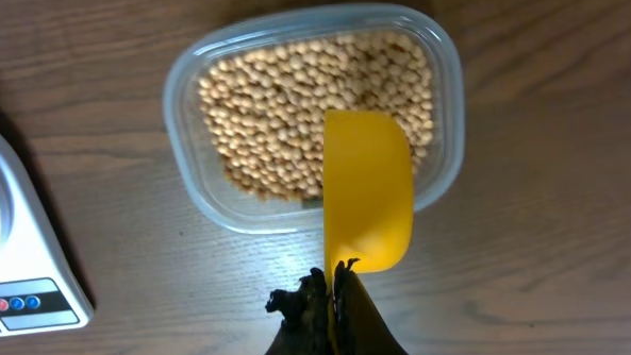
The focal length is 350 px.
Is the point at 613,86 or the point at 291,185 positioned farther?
the point at 613,86

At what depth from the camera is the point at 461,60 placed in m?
0.24

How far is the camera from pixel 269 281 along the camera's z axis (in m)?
0.31

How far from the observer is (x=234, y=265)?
0.30 metres

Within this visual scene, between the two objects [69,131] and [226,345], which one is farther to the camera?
[226,345]

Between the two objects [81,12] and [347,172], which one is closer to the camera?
[347,172]

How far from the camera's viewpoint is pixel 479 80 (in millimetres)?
250

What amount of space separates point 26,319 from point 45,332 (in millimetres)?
36

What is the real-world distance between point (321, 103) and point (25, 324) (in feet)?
1.09

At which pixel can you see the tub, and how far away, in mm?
(191,189), 200 mm

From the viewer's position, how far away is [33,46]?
0.797ft

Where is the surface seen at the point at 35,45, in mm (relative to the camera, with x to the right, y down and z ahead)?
(-196, -93, 243)

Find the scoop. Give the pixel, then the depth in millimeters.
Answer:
(368, 189), 105 millimeters

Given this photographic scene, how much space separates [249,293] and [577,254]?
0.29 metres

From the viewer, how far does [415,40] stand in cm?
18.5

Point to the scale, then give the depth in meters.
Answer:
(26, 274), 0.283 meters

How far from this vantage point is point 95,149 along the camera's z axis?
26.8 cm

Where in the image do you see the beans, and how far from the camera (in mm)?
(293, 105), 203 mm

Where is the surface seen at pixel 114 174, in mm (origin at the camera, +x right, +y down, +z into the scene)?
(-160, -2, 276)

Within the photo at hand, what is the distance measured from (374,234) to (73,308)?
0.32 metres

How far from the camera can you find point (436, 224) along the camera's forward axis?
0.29m
